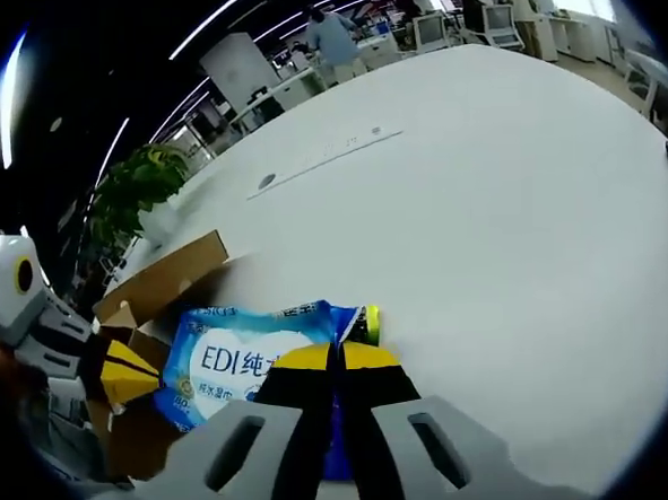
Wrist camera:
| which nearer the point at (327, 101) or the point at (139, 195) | The point at (139, 195). |
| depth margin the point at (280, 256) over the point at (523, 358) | 0.163 metres. |
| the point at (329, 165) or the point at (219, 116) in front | The point at (329, 165). |
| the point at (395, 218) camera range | 0.207 metres. |
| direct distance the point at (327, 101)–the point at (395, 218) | 0.587 metres. |
